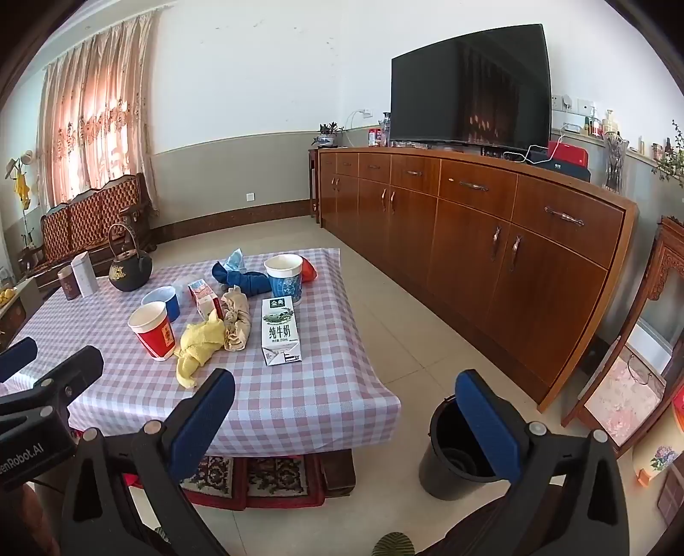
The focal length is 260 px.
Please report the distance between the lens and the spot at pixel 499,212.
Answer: 77.0 cm
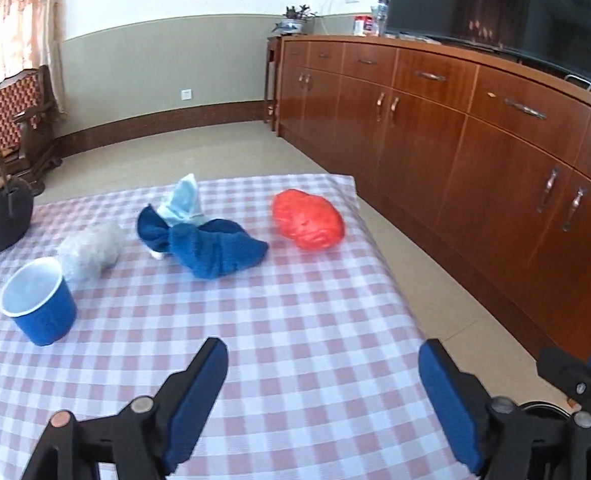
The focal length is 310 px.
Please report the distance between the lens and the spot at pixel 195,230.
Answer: 28.8 cm
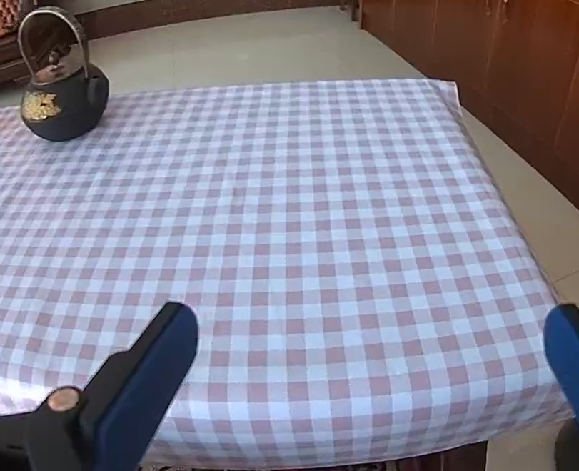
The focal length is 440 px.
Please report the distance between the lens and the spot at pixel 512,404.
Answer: 30.0 cm
